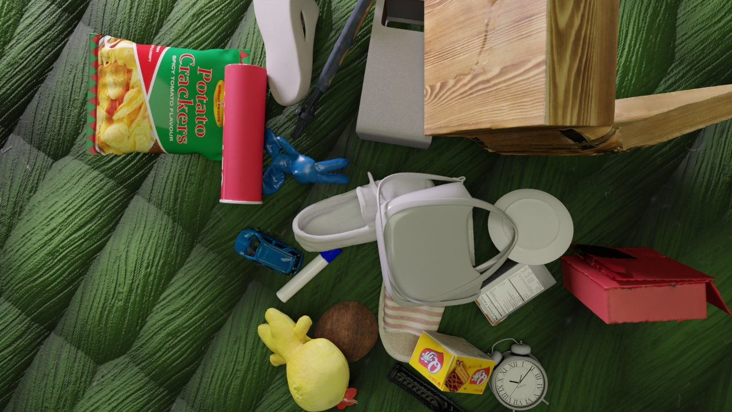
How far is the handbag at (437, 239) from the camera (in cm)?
80.6
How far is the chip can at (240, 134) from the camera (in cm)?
86.1
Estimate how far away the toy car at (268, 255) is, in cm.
89.8
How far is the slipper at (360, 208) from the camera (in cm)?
86.4
